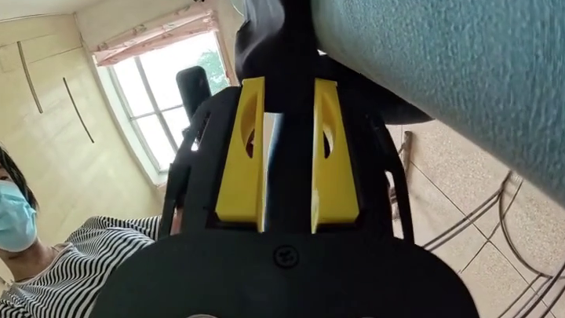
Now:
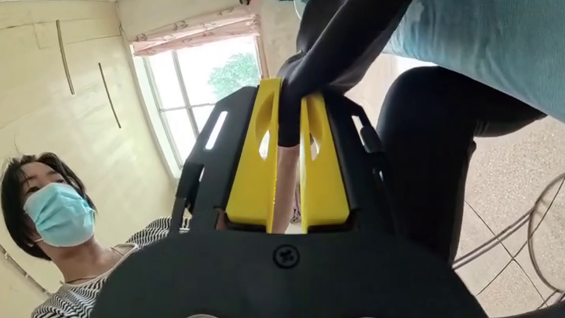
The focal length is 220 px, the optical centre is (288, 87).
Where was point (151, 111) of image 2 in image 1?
[121, 121]
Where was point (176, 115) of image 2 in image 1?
[147, 121]
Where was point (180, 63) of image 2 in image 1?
[144, 68]
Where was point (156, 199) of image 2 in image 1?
[140, 209]
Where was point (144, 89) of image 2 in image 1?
[112, 99]
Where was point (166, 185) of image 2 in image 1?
[148, 194]
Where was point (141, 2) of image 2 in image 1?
[99, 11]
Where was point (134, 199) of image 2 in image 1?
[117, 211]
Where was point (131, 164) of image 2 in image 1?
[109, 177]
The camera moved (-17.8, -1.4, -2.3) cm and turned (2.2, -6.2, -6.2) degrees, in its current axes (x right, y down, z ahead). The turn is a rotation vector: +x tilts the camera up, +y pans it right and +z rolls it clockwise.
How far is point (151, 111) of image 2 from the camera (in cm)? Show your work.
Same point in image 1: (121, 121)
Lens distortion: too large to triangulate
Depth ~ 404.2 cm
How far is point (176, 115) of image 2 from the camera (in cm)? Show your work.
Same point in image 1: (147, 121)
Lens distortion: too large to triangulate
Depth ~ 439.7 cm
